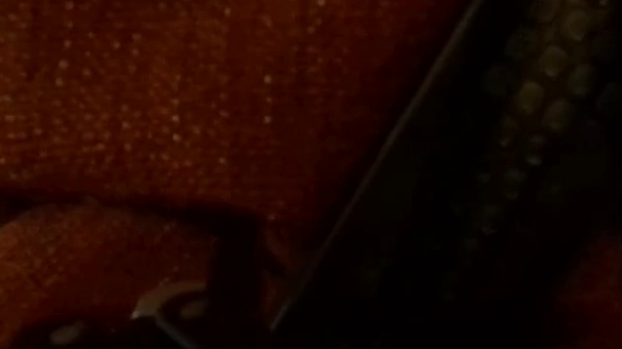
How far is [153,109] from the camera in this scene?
0.151 m

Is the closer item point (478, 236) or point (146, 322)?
point (146, 322)

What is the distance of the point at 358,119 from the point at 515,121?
33mm

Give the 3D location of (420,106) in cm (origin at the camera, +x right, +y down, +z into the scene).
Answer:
(2.4, -1.5, 15.4)

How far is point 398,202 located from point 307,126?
2.6 centimetres

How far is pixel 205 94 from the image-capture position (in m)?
0.152

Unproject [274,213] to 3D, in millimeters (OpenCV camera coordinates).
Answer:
(-8, 9, 159)

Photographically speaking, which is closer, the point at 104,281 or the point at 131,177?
the point at 131,177

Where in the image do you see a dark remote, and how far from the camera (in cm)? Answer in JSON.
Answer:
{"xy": [552, 72], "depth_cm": 14.6}

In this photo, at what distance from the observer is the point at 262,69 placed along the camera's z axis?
152 millimetres

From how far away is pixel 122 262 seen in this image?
173 millimetres

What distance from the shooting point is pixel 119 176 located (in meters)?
0.153

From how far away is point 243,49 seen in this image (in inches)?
6.00

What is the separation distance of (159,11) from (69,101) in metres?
0.027

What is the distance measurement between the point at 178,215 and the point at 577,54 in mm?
94

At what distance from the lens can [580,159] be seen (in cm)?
14.9

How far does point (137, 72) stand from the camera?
15.3 centimetres

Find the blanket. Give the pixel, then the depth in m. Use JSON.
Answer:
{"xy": [200, 13], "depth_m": 0.154}

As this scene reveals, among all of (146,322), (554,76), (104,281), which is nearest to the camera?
(146,322)
